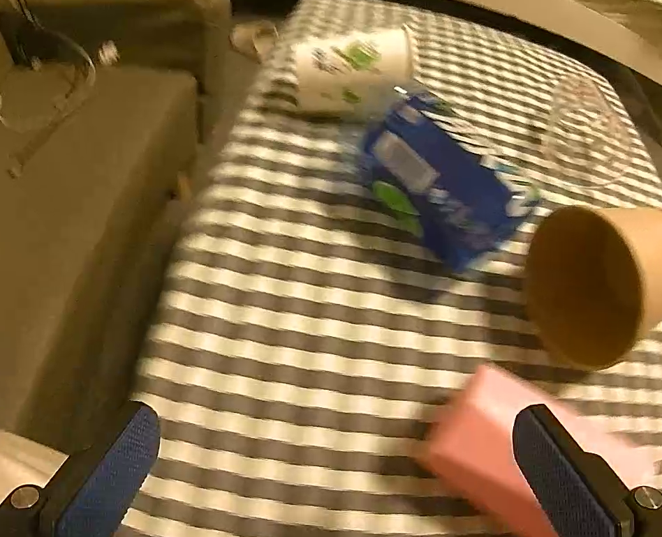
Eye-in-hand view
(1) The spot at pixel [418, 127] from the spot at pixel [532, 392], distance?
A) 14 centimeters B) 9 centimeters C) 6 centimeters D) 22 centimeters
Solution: A)
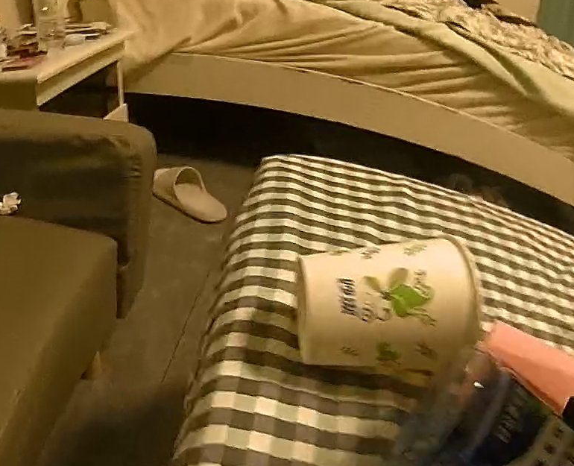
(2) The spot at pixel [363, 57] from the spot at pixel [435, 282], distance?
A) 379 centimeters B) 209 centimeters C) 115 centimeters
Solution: C)
